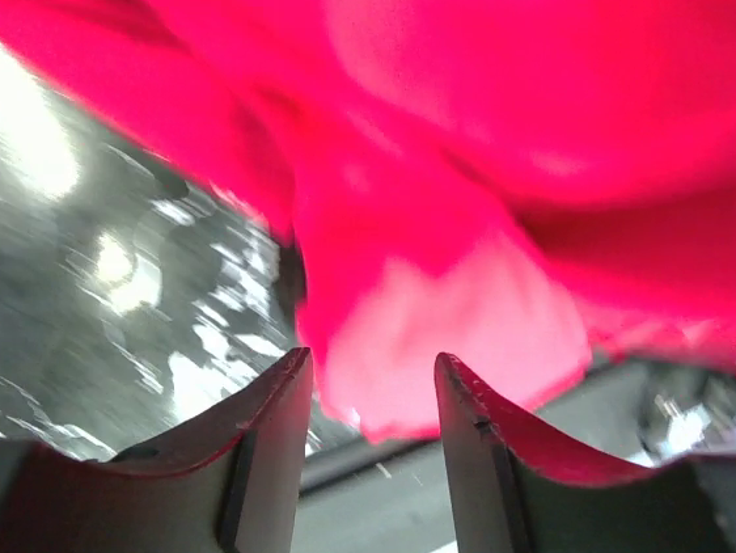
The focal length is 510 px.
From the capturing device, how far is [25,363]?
0.648 ft

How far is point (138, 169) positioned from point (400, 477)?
0.23m

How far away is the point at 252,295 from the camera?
0.707 ft

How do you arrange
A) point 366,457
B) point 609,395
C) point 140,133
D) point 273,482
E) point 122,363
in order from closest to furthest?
point 273,482 < point 140,133 < point 122,363 < point 366,457 < point 609,395

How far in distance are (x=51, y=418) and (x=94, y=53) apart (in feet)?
0.49

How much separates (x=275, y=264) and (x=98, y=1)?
0.341 ft

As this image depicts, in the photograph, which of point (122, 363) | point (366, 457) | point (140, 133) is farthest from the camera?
point (366, 457)

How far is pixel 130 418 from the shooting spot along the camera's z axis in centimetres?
22.8

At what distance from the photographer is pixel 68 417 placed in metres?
0.22

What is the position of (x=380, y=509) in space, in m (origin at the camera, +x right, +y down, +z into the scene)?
(0.008, 0.150, 0.323)

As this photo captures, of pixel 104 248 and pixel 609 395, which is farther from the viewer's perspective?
pixel 609 395

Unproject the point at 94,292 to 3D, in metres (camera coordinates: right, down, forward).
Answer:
(-0.102, 0.006, 0.192)

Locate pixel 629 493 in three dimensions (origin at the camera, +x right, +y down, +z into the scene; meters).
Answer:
(0.022, 0.019, 0.042)

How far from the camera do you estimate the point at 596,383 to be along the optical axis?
33.2 cm

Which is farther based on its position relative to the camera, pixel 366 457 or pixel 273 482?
pixel 366 457

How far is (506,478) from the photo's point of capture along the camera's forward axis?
7.3 centimetres

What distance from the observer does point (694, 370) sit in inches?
14.05

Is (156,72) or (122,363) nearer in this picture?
(156,72)

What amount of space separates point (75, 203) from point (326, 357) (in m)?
0.12

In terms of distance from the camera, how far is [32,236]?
175 mm

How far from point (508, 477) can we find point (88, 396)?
0.654ft

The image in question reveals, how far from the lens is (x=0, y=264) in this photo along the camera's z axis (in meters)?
0.18

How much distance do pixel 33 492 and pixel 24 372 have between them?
0.20m
